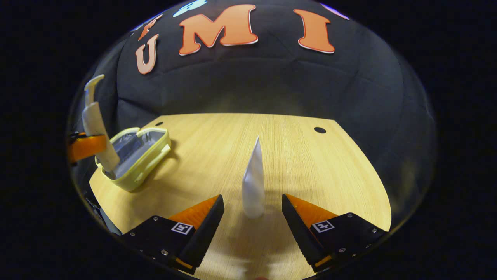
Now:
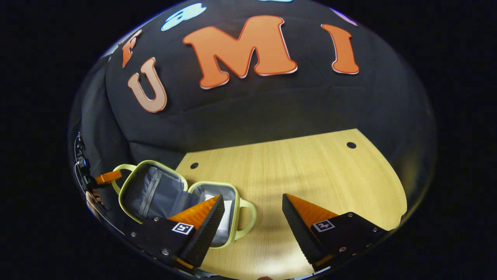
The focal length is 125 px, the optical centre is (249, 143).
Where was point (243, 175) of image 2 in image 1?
[188, 133]
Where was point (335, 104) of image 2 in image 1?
[302, 79]
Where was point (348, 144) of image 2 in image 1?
[316, 128]
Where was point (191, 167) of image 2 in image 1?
[156, 125]
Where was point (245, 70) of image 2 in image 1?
[213, 41]
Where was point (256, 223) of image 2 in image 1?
[168, 173]
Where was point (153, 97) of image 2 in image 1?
[147, 62]
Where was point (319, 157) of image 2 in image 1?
[271, 130]
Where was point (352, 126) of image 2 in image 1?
[329, 116]
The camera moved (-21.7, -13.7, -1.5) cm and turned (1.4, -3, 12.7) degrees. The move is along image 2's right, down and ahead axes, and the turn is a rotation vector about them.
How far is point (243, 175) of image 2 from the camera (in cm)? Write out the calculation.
In image 1: (188, 133)
Lens distortion: too large to triangulate
Depth ≈ 52.6 cm
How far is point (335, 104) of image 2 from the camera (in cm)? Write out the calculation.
In image 1: (302, 79)
Lens distortion: too large to triangulate
Depth ≈ 44.3 cm
